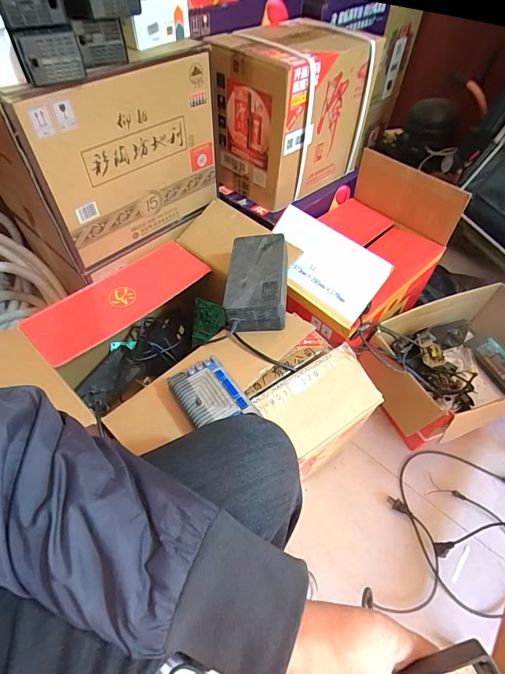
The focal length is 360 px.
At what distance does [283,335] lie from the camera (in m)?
0.645

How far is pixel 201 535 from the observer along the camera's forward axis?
0.772 ft

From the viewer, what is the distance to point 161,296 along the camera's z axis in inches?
29.51

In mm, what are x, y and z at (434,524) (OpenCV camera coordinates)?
(374, 385, 736)

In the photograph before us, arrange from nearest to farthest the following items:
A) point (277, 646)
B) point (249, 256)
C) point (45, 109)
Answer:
point (277, 646)
point (45, 109)
point (249, 256)

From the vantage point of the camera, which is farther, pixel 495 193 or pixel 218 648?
pixel 495 193

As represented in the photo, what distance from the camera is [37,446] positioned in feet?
0.816

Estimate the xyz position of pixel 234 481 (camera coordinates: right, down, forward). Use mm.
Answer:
(-15, 118, 291)

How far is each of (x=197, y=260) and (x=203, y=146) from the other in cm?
23.9

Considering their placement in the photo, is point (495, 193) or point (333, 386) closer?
point (333, 386)

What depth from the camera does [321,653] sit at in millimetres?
209

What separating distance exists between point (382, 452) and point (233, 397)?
48.0 cm

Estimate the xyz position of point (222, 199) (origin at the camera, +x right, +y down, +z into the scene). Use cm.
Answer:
(-7.1, -33.1, 86.6)

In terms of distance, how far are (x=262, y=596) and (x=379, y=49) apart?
38.82 inches

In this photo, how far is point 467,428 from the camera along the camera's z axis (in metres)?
0.736

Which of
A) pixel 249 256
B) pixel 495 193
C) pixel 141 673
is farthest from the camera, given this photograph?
pixel 495 193

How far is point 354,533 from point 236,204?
784 millimetres

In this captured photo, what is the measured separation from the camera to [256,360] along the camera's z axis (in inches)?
23.69

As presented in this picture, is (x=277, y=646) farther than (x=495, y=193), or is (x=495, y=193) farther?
(x=495, y=193)

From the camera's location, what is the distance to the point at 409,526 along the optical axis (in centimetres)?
74.0

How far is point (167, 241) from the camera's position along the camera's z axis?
826 mm

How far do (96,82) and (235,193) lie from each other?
414 mm

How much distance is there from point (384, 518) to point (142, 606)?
2.229 feet
